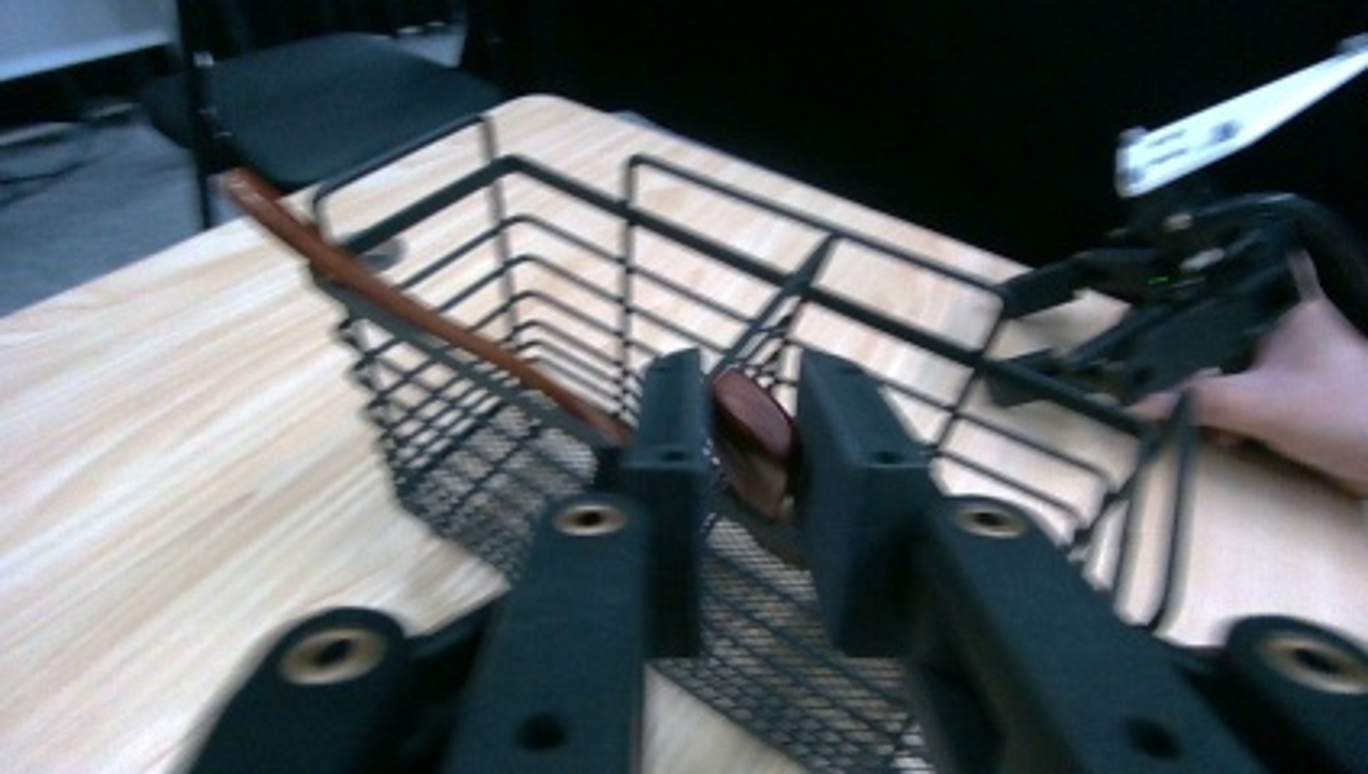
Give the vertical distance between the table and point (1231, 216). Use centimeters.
11.7 cm.
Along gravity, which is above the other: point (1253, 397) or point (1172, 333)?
Point (1172, 333).
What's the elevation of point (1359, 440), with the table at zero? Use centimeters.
4.8 cm.
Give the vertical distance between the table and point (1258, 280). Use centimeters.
9.6 cm.
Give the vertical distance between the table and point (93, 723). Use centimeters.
0.0 cm.
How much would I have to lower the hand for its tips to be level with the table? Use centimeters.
15.9 cm.
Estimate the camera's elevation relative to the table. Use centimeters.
24.1 cm.
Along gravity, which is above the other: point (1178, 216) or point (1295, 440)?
Point (1178, 216).
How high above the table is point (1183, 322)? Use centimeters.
7.7 cm.
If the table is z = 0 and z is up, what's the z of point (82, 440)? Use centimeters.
0.0 cm.
